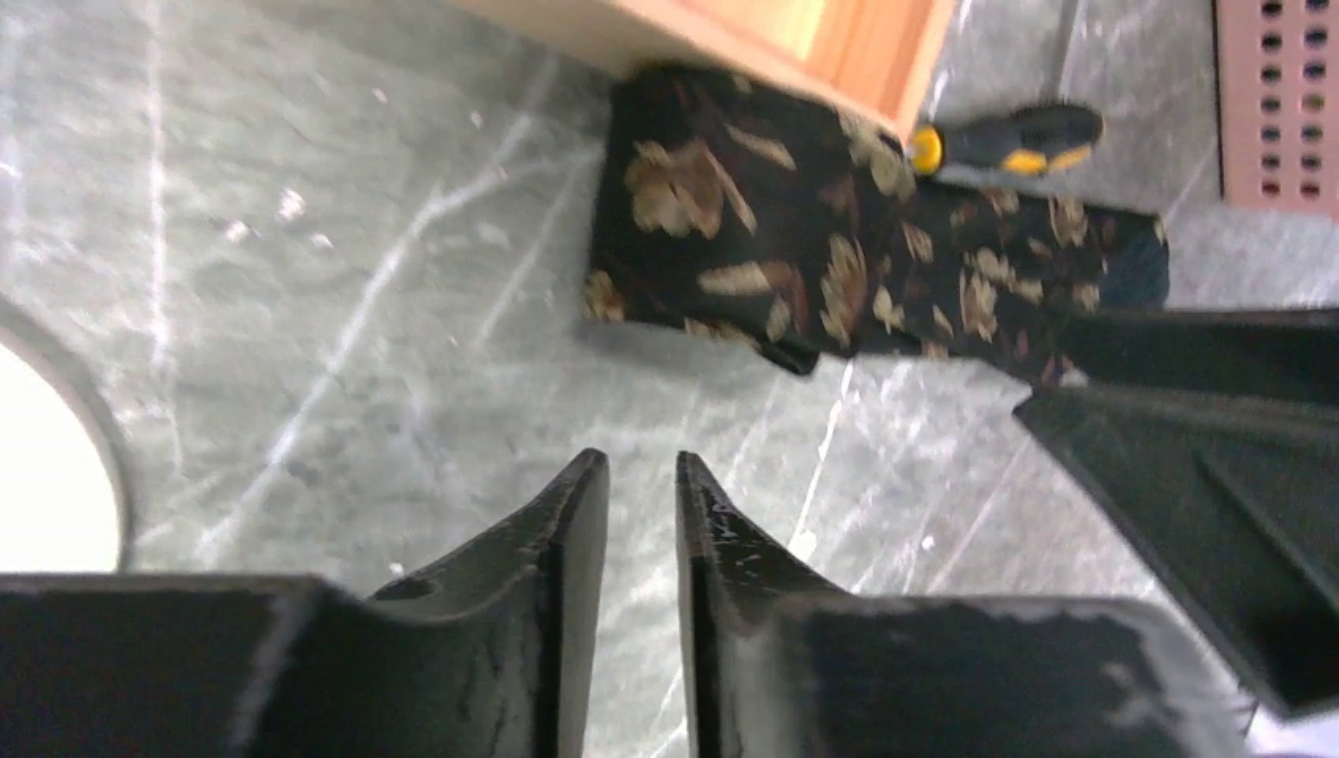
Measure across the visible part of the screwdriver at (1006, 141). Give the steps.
Real size ≈ 2.1 cm
Opposite edges: (1002, 116), (1013, 173)
Apparent size = √((1013 − 1002)² + (173 − 116)²) = 58 px
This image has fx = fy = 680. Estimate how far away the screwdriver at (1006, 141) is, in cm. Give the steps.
Depth = focal length × real size ÷ apparent size = 680 × 2.1 ÷ 58 = 24.6 cm
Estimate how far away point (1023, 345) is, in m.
0.285
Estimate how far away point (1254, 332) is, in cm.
17.9
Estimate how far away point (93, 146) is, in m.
0.139
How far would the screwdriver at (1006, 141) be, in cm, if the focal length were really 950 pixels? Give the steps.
Depth = focal length × real size ÷ apparent size = 950 × 2.1 ÷ 58 = 34.4 cm
